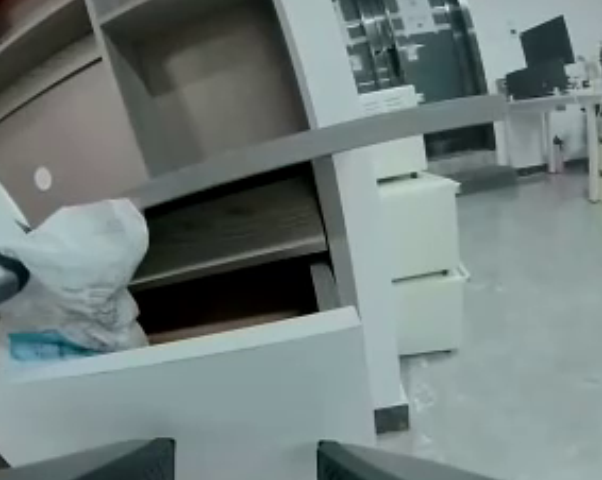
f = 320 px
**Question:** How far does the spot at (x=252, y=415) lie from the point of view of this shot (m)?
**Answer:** about 0.096 meters

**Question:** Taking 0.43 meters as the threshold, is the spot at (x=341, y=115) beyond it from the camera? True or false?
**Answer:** true

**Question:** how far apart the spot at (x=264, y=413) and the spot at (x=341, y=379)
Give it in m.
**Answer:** about 0.029 meters

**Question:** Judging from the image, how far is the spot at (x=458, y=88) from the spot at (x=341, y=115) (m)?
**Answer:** about 3.326 meters

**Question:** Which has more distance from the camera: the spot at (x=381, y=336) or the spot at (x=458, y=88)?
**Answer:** the spot at (x=458, y=88)

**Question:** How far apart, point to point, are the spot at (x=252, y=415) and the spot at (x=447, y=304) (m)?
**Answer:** about 0.976 meters

